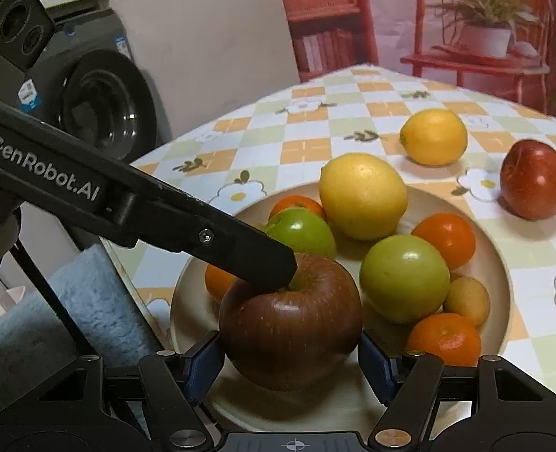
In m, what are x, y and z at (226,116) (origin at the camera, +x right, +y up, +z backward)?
(-0.080, 0.172, -0.523)

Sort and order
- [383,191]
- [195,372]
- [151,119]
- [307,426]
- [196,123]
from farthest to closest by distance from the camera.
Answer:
[196,123], [151,119], [383,191], [307,426], [195,372]

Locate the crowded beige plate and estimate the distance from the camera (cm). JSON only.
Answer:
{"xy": [496, 255], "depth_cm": 17.3}

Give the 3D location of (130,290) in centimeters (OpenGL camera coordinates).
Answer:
(-11.8, -4.9, -25.6)

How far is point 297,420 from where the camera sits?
0.469ft

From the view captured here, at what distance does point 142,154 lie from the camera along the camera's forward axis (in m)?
1.164

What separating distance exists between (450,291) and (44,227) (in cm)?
102.9

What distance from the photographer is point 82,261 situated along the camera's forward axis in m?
0.297

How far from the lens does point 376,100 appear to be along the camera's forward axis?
465 millimetres

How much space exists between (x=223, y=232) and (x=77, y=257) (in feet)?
0.860

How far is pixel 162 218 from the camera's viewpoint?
0.307 ft

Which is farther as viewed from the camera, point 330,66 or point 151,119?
point 151,119

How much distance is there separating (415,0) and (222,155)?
0.691 metres

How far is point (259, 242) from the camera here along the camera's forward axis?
0.122m

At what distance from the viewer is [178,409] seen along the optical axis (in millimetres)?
65

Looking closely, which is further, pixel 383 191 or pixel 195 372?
pixel 383 191

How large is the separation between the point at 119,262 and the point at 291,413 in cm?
21.0

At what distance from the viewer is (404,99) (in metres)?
0.456
